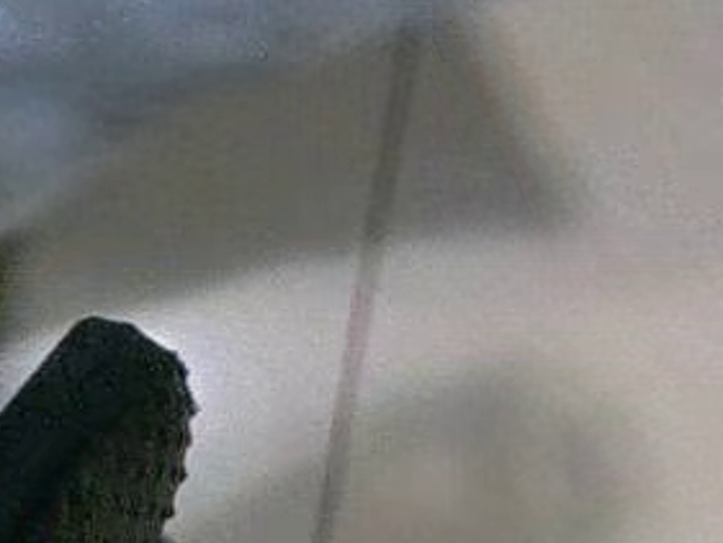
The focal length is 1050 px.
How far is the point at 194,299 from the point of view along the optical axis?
41.0 cm

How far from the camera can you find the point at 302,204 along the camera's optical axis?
16.48 inches

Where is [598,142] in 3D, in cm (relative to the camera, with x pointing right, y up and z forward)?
(9.9, 5.3, 43.2)

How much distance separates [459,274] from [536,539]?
0.11m

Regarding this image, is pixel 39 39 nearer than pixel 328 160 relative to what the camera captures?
Yes

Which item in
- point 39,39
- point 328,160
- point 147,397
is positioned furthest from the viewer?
point 328,160

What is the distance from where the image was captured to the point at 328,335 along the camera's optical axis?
0.41 metres

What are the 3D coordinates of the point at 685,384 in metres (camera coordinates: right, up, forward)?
(0.136, -0.048, 0.423)

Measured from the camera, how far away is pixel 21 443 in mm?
79

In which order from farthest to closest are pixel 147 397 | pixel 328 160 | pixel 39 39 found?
pixel 328 160
pixel 39 39
pixel 147 397

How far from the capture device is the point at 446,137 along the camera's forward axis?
427 mm

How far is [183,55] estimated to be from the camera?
7.71 inches

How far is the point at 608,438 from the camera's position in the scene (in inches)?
16.47

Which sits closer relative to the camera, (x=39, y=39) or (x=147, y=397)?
(x=147, y=397)

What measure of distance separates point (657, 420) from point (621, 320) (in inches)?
1.75

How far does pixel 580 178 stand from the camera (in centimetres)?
43.0

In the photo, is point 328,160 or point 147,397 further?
point 328,160

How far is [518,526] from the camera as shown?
411 millimetres

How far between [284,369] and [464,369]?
0.238 feet

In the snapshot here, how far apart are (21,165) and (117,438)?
0.16m

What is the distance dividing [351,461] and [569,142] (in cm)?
16.0

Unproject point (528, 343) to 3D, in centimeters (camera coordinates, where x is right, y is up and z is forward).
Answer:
(6.9, -3.0, 42.0)

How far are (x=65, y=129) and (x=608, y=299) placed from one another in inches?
10.52
